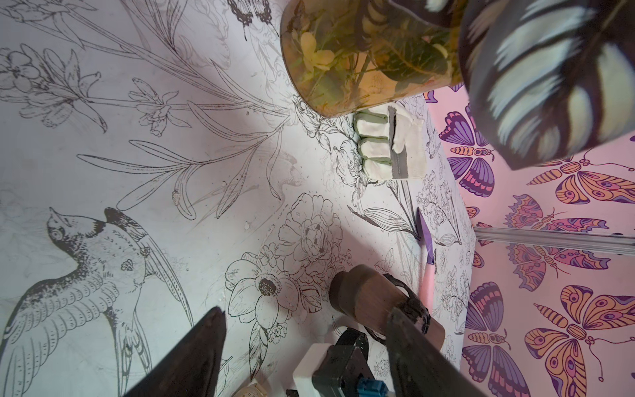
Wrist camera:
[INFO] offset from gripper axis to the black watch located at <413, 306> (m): right by 0.120; down by 0.129
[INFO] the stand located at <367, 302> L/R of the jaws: right
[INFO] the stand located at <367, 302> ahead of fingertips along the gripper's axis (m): 0.082
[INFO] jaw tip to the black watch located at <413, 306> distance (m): 0.206
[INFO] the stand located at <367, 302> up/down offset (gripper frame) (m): down by 0.093
